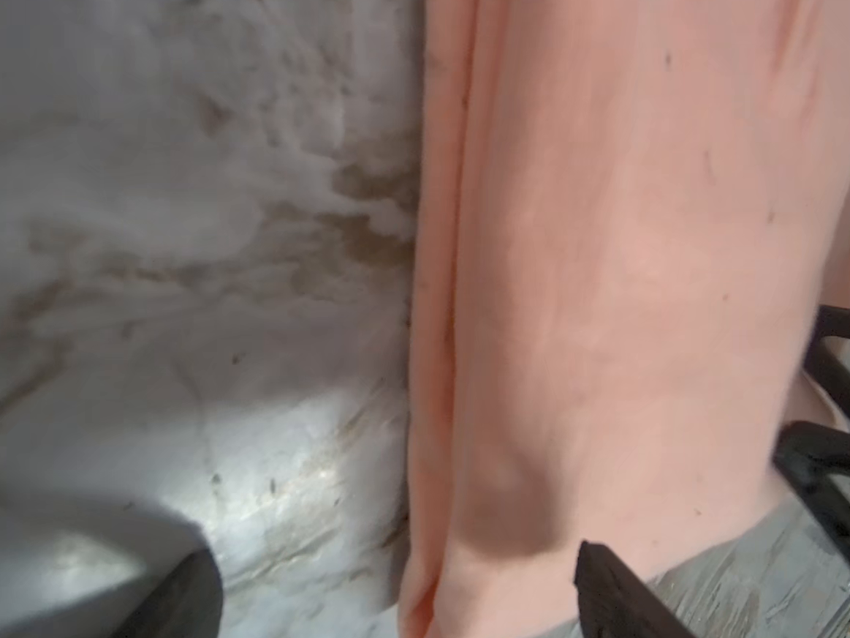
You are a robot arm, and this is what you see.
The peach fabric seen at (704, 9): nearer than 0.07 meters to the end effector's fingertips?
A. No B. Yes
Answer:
A
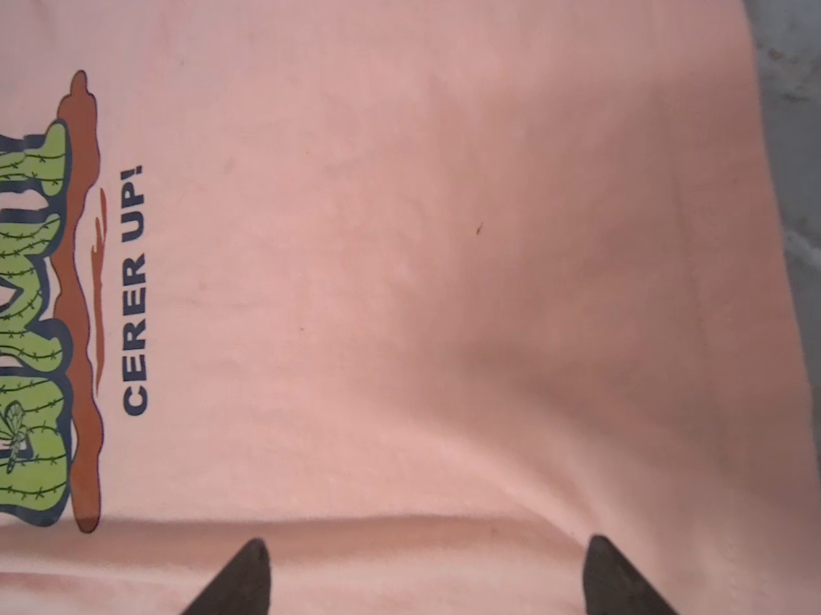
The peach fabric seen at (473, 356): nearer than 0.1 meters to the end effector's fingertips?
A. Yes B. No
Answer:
A
